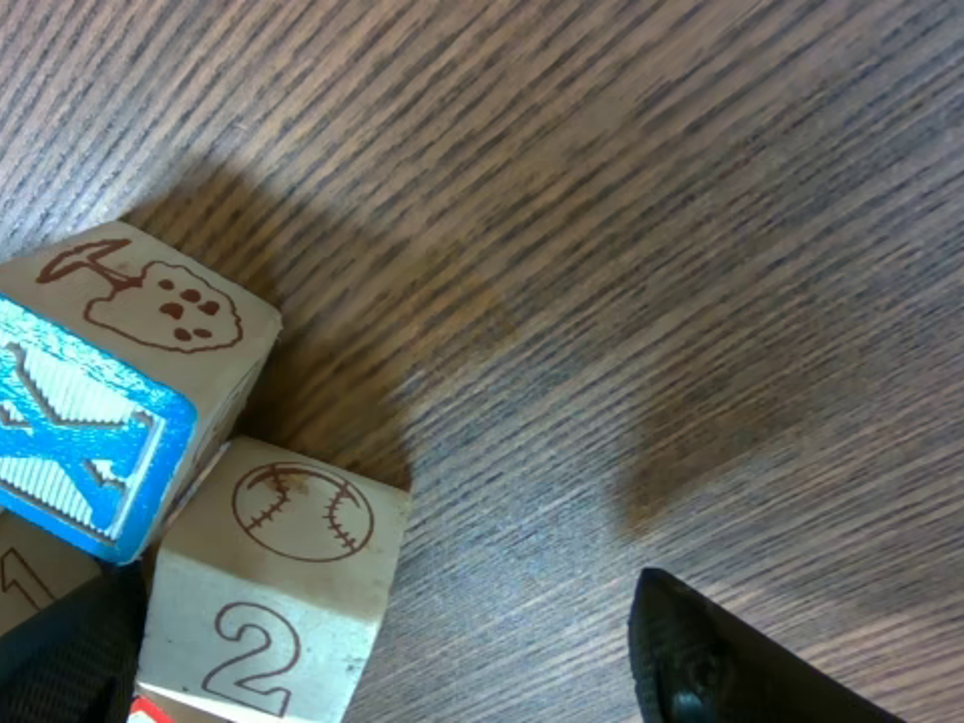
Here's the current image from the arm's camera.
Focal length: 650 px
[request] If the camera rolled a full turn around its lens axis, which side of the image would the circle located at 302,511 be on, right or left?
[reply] Left
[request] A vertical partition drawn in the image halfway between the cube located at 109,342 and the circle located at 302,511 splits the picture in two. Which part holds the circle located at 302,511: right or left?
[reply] Right
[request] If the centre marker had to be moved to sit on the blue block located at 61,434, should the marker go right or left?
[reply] Left
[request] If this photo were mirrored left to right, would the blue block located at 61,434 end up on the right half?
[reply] Yes
